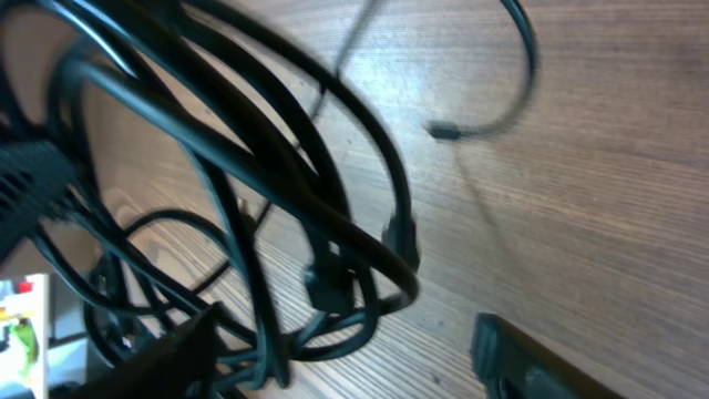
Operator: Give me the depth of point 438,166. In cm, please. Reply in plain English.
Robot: Approximately 30.0cm.
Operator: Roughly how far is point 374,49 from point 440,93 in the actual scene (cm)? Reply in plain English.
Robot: Roughly 8.2cm.
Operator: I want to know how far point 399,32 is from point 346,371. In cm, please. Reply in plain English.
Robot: Roughly 33.7cm in a straight line.
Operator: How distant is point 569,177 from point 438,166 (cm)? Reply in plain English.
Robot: Estimated: 9.6cm.
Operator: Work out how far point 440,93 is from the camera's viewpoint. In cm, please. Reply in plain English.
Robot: Its depth is about 29.5cm.
